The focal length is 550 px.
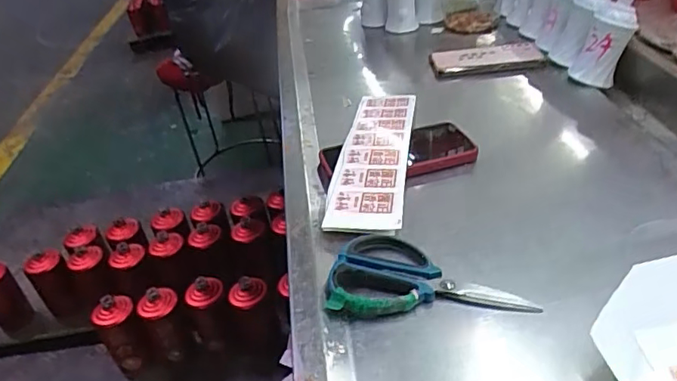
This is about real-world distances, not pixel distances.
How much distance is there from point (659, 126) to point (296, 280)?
0.548 metres

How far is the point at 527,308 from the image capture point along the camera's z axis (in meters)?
0.430

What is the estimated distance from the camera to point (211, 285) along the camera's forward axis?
110.0cm

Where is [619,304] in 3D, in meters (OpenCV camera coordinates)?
(0.196, 0.079, 0.385)

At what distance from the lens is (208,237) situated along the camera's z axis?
1.272 m

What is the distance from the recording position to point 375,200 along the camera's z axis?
1.802ft

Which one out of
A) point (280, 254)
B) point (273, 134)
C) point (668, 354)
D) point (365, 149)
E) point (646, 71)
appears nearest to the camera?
point (668, 354)

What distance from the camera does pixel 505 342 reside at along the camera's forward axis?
0.399 metres

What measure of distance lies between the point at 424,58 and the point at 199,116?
1.122 metres

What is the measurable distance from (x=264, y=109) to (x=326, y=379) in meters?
1.640

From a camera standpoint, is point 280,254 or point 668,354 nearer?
point 668,354

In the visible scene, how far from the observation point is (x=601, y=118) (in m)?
0.708

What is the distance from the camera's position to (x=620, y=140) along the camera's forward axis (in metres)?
0.644

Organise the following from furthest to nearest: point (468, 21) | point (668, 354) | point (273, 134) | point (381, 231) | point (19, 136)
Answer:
point (19, 136), point (273, 134), point (468, 21), point (381, 231), point (668, 354)

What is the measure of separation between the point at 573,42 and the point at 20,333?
4.410 feet

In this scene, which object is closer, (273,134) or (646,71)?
(646,71)

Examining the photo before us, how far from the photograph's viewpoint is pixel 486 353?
396 mm

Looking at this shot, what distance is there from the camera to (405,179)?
593 mm

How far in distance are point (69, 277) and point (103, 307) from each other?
11.92 inches

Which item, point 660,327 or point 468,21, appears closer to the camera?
point 660,327

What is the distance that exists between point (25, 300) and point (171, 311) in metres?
0.491

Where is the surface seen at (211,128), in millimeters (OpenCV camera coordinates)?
(-483, -235, 2105)

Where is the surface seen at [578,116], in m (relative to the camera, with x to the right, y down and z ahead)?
(0.318, -0.099, 0.730)
